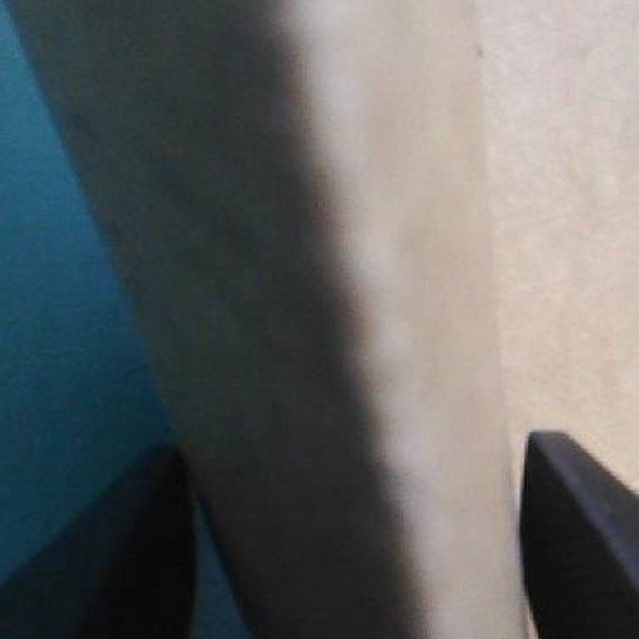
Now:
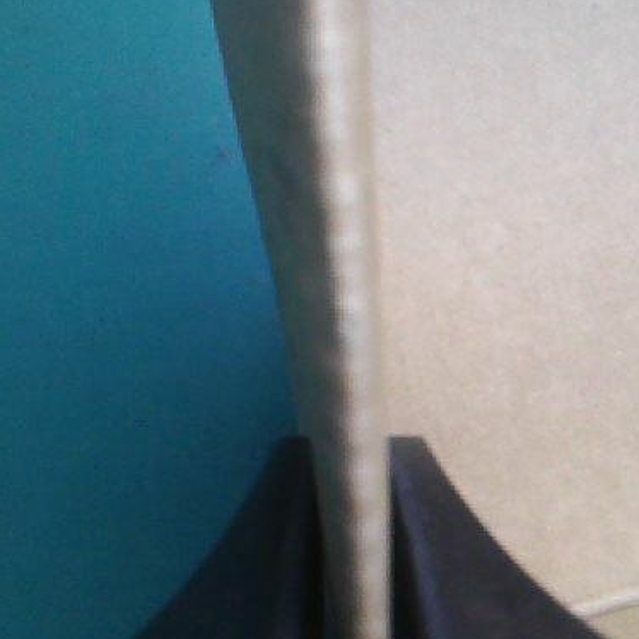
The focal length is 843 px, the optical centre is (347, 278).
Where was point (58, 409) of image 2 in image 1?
out of view
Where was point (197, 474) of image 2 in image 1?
[44, 433]
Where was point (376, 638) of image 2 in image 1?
moved
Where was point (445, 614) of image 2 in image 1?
on the gripper
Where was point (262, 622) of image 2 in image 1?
on the gripper
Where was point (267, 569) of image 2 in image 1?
on the gripper
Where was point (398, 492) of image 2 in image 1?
on the gripper
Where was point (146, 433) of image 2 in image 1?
out of view
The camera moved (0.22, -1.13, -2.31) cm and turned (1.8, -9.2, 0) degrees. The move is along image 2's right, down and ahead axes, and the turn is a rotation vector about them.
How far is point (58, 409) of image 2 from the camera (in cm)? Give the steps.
Same point in image 1: out of view, so can't triangulate
Estimated depth ≈ 26.5 cm
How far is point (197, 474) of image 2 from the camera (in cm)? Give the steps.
Same point in image 1: (44, 433)
Lens distortion: small
With the camera's turn undone = (44, 433) rotated by (-1.8, 9.2, 0) degrees = (188, 453)
Shift in y = 453 - 474 = -21 px
Pixels from centre = 453 - 278 = 175 px
Depth = (focal length * move down - pixels from centre * move ahead) / shift = (843 * (-1.13) - 175 * (-2.31)) / (-21) = (-952.59 - (-404.25)) / (-21) = -548.34 / (-21) = 26.1 cm
